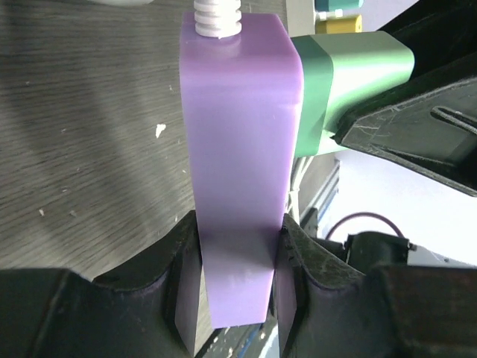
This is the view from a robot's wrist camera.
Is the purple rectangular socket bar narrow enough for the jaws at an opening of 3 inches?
Yes.
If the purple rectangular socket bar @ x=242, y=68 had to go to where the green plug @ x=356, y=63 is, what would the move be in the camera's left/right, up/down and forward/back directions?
Right by 1.5 inches, up by 0.4 inches, forward by 1.0 inches.
